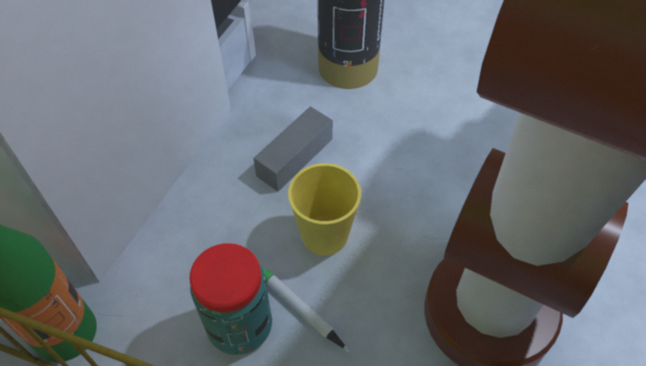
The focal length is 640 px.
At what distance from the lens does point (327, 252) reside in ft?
2.146

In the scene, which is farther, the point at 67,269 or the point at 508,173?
the point at 67,269

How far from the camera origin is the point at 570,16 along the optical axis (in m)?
0.225

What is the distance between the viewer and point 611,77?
0.228m

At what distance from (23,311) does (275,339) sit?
22.4 cm

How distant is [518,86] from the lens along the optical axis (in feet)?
0.822

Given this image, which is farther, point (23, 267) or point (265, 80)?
point (265, 80)

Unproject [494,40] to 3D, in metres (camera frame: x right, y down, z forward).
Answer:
(0.064, -0.053, 0.241)

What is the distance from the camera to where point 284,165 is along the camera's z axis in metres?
0.685

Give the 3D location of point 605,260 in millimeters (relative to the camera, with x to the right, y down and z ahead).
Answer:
(190, 52, 432)

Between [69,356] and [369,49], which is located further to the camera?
[369,49]

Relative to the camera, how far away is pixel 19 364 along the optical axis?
60.0 centimetres

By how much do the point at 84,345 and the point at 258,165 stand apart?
0.289m

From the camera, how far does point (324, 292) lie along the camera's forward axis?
2.098 ft

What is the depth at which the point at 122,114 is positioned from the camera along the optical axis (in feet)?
1.886

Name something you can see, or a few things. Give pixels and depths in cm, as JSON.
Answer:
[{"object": "cup", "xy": [324, 203], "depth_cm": 67.0}, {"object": "marker", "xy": [302, 309], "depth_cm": 61.7}, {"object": "jar", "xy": [231, 298], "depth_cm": 51.6}, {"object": "block", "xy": [293, 148], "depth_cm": 69.8}]

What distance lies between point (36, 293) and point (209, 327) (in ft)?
0.466

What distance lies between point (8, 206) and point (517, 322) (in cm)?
45.9
